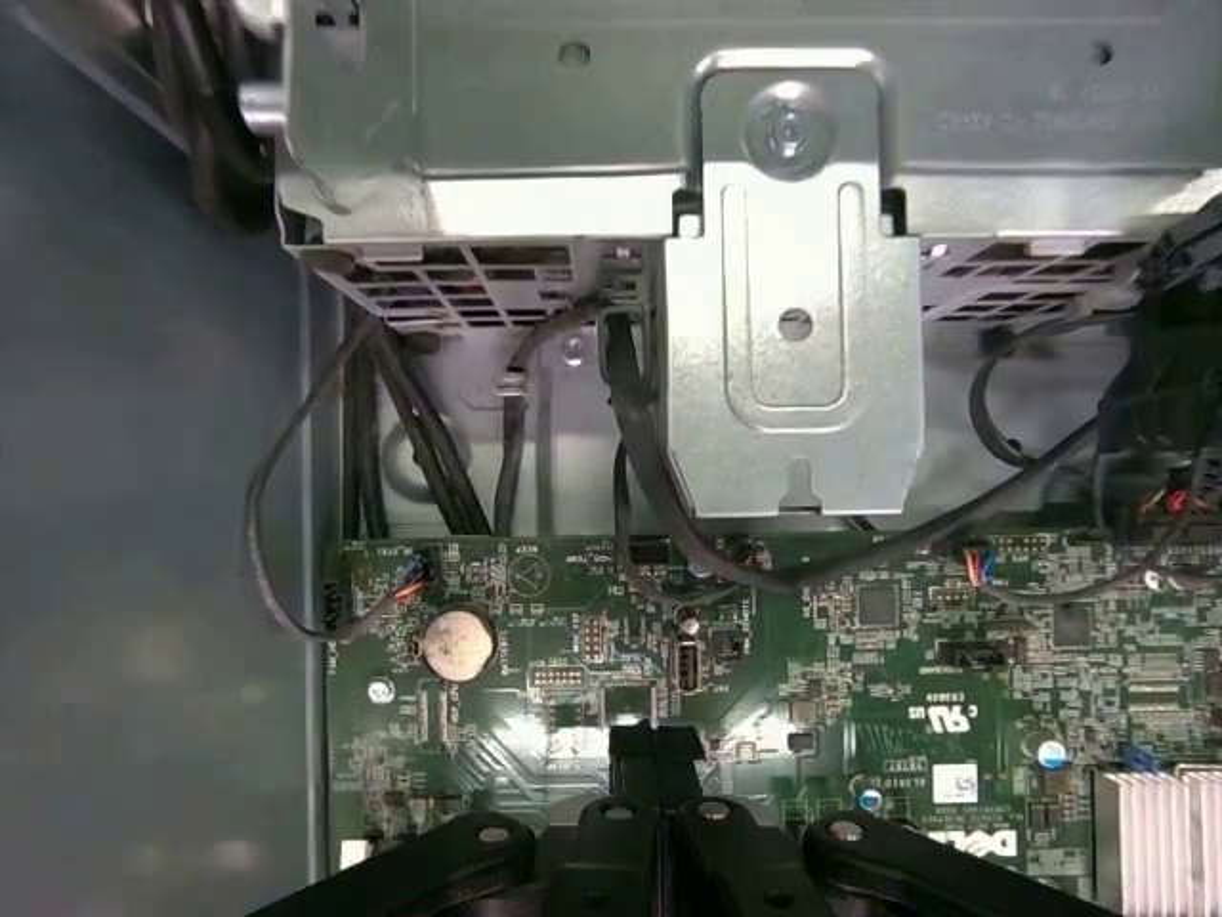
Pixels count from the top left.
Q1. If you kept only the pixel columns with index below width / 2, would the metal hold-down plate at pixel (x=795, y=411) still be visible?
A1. no

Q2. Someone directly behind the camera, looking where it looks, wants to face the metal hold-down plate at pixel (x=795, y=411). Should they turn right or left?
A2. right

